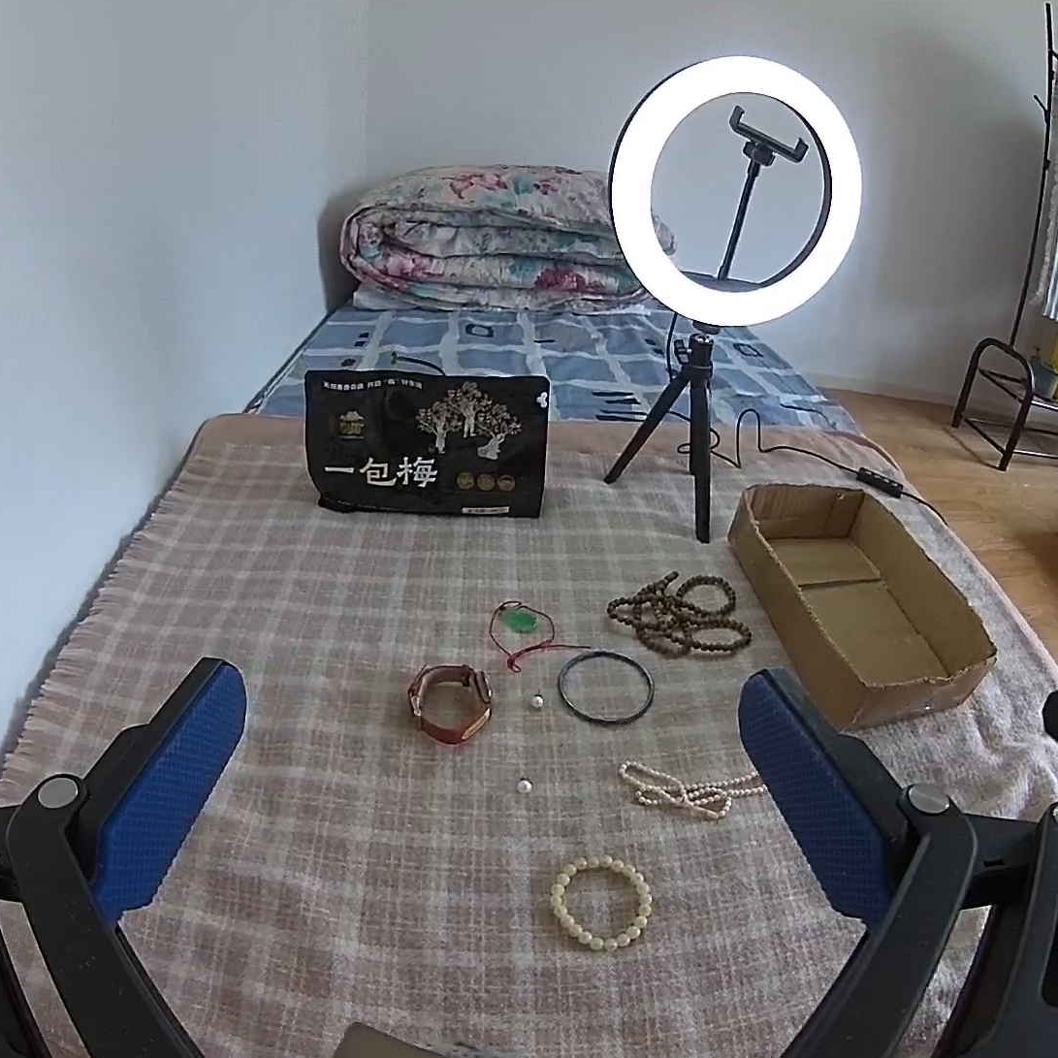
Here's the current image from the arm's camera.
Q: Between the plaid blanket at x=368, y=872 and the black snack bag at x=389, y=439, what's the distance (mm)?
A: ~391 mm
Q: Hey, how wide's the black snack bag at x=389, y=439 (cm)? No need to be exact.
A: ~14 cm
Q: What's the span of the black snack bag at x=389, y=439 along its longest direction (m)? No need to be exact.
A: ~0.23 m
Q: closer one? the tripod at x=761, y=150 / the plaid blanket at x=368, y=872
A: the plaid blanket
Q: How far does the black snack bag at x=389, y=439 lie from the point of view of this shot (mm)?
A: ~574 mm
